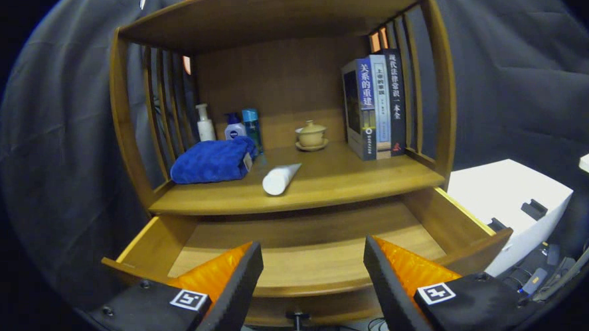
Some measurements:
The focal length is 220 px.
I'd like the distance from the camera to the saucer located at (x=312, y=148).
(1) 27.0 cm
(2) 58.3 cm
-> (2) 58.3 cm
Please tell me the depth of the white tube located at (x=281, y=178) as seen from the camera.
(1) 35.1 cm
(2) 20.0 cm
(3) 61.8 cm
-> (1) 35.1 cm
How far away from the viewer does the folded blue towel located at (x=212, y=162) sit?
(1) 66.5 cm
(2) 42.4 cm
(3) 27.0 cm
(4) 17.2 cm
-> (2) 42.4 cm
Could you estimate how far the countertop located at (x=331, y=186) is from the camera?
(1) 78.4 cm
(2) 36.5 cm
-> (2) 36.5 cm
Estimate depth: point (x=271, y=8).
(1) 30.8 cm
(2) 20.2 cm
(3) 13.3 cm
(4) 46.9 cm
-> (1) 30.8 cm
